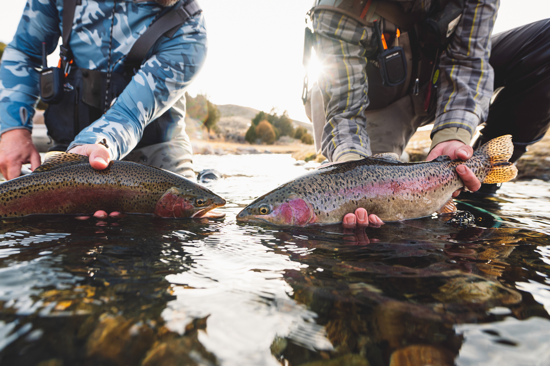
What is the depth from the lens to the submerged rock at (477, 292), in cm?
41.5
